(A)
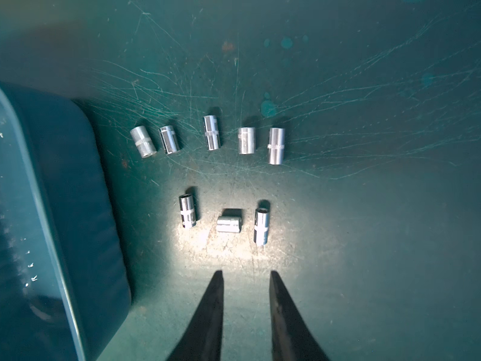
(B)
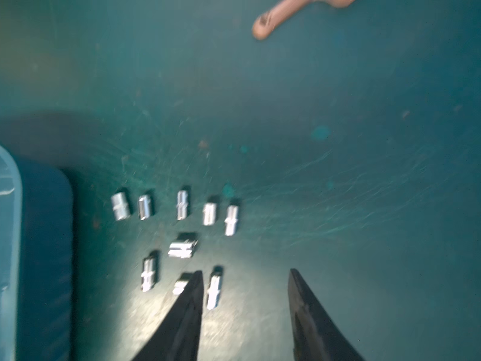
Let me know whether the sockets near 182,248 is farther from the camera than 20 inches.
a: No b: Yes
a
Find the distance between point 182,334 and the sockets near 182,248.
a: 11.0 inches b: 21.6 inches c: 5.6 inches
c
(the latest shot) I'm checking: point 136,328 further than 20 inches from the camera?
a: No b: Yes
a
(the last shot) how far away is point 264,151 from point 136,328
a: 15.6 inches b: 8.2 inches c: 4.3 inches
b
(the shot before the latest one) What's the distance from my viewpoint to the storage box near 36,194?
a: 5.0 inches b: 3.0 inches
a
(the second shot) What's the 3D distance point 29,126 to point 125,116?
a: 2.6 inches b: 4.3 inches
b
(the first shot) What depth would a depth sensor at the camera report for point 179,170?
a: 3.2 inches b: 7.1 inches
b
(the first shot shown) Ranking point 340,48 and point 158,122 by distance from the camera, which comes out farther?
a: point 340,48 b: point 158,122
b
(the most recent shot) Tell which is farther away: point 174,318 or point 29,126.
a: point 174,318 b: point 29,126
b
